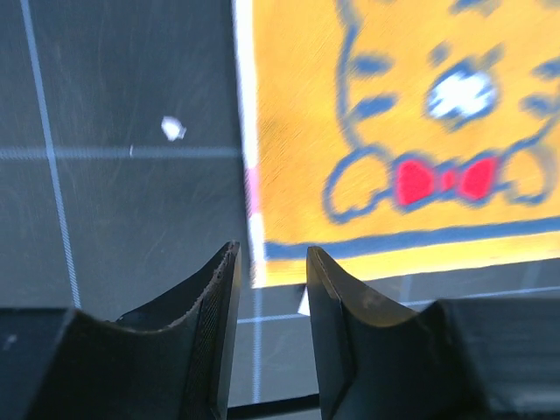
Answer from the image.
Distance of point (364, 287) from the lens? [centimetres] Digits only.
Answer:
9.5
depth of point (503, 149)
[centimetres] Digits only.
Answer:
21.4
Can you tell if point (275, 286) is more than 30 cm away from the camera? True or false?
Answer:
False
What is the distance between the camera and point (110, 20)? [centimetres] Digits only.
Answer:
15.3
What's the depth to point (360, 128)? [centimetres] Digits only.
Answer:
18.9
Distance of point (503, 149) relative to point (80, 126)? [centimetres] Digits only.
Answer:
24.2
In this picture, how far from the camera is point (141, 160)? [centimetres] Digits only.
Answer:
17.5
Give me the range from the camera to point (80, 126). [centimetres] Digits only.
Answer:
16.5
